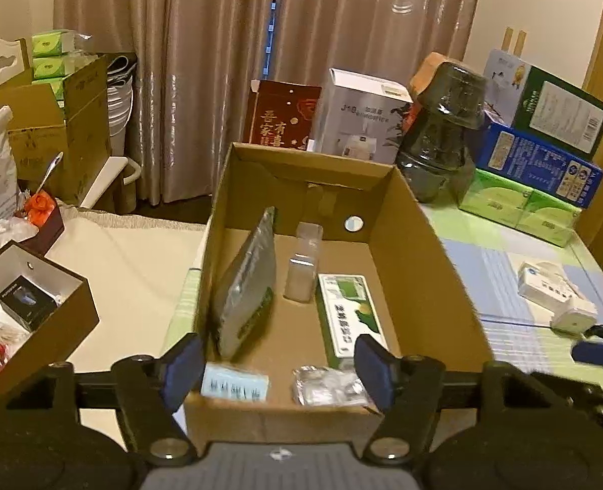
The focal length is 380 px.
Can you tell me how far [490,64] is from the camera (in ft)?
2.305

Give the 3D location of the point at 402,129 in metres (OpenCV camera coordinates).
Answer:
(0.173, -0.195, 0.602)

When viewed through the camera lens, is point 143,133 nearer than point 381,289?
No

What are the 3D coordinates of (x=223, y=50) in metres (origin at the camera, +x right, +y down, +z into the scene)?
(-0.312, -0.812, 1.391)

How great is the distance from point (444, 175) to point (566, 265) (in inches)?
12.67

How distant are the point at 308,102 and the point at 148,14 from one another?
114.1 cm

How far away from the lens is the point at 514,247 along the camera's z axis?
2.053ft

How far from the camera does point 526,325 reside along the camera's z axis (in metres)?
0.471

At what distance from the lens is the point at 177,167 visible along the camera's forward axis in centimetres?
164.4

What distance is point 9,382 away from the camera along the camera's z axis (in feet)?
1.373

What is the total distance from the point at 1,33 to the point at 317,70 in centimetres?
139.9

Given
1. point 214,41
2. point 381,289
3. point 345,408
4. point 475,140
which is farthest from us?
point 214,41

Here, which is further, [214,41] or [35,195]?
[214,41]

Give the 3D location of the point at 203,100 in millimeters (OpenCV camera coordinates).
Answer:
(-422, -637, 1527)

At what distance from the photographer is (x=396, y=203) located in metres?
0.455

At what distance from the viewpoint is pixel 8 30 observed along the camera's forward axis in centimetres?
104.6

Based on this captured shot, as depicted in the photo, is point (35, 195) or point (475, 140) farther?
point (35, 195)

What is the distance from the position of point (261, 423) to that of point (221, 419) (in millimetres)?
22

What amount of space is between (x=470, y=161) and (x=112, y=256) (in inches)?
31.38

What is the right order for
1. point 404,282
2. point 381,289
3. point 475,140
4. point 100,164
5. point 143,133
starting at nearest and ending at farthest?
point 404,282 < point 381,289 < point 475,140 < point 100,164 < point 143,133

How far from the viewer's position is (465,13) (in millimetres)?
1216

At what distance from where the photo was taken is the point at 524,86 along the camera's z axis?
1.728ft

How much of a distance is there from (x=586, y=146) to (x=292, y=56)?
120.1 cm
